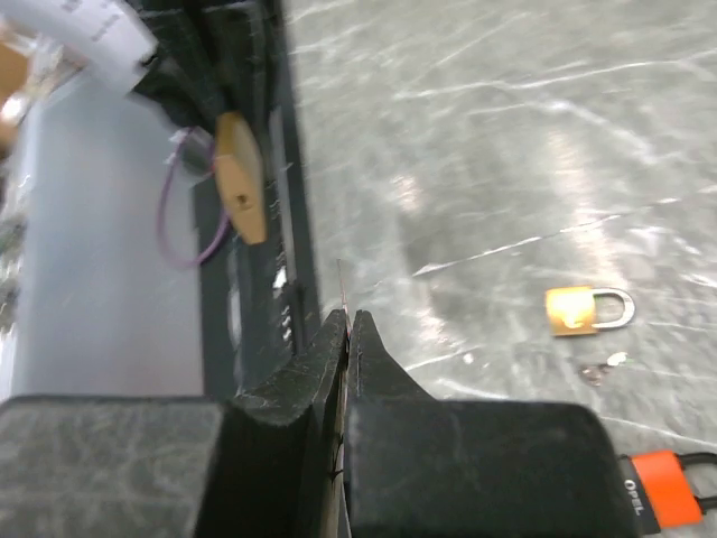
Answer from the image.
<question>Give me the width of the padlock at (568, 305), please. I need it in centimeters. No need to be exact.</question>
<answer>~4 centimeters</answer>
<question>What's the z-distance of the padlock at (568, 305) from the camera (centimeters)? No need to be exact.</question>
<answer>~34 centimeters</answer>
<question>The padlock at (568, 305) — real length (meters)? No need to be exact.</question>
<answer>~0.06 meters</answer>
